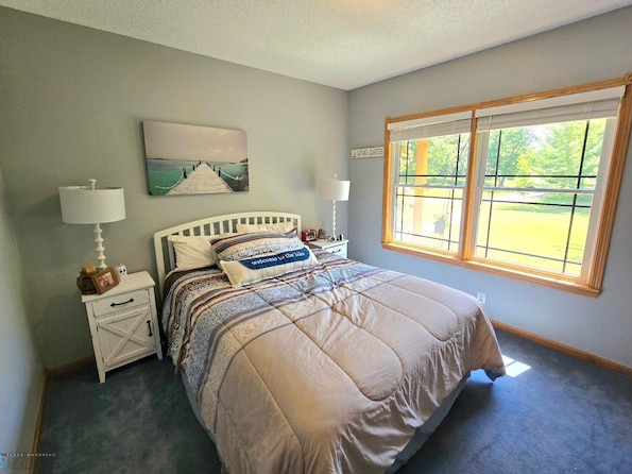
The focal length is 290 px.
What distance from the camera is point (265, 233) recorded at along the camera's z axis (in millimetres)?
2697

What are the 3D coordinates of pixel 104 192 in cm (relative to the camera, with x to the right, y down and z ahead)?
(-141, -29, 194)

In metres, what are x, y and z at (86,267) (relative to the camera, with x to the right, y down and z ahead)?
(-1.64, 0.22, 2.07)

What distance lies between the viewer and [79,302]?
2264 mm

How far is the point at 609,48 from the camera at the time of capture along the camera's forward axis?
2.04m

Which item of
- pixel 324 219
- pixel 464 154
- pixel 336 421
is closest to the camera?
pixel 336 421

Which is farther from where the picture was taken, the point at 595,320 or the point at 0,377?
the point at 595,320

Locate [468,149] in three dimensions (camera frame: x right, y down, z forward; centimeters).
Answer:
(149, -85, 284)

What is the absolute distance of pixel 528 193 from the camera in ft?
8.44

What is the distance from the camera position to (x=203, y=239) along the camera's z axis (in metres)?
2.59

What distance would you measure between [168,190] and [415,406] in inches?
95.8

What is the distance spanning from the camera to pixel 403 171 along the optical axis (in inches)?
137

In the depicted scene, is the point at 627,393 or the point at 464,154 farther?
the point at 464,154

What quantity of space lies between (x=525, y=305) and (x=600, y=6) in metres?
2.25

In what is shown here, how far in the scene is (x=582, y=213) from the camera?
2.34m

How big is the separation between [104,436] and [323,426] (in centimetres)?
150

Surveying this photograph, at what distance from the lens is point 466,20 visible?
2098 mm

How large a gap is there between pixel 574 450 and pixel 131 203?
337 cm

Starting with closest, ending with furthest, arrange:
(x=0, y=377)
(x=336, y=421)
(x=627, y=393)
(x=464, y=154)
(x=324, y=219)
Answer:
(x=336, y=421) < (x=0, y=377) < (x=627, y=393) < (x=464, y=154) < (x=324, y=219)

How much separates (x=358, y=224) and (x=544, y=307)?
217 cm

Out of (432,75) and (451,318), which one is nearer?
(451,318)

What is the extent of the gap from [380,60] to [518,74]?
1.18 meters

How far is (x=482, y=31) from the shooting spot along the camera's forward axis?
88.7 inches
